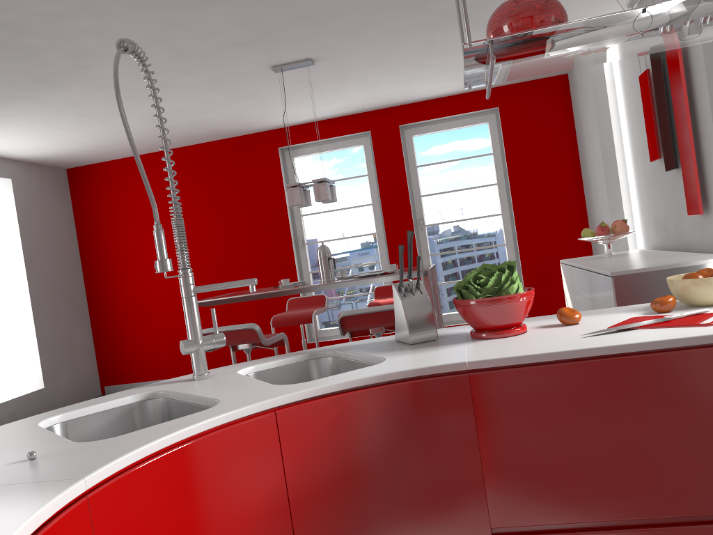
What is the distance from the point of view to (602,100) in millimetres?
5057

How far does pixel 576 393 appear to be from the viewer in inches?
54.8

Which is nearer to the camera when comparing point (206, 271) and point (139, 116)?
point (139, 116)

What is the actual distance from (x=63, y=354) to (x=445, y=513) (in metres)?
6.05

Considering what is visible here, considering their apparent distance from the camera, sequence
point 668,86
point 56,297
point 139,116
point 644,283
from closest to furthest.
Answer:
1. point 644,283
2. point 668,86
3. point 139,116
4. point 56,297

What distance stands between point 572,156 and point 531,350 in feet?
16.5

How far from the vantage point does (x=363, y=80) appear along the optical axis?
5.19 metres

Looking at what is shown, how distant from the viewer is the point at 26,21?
10.5 feet

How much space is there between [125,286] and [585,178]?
5.00 metres

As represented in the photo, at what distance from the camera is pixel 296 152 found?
261 inches

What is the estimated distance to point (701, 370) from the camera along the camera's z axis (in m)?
1.34

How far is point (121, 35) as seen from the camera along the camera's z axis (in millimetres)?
3546

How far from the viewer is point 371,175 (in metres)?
6.49

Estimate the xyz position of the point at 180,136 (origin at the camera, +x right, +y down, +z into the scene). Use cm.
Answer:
(-177, -132, 623)

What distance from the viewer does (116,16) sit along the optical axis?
129 inches

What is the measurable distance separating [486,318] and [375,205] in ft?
16.1

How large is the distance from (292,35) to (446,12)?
995 millimetres

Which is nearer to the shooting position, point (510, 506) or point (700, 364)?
point (700, 364)

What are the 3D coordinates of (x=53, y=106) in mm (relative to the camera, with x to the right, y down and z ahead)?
(-2282, -1216, 4658)

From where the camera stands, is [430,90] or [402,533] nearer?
[402,533]

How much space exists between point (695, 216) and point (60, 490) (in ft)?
12.6

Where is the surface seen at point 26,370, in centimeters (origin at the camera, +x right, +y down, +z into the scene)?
(-331, 104, 619)

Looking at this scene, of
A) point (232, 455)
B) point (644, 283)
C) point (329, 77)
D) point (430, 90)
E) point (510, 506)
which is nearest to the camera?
point (232, 455)
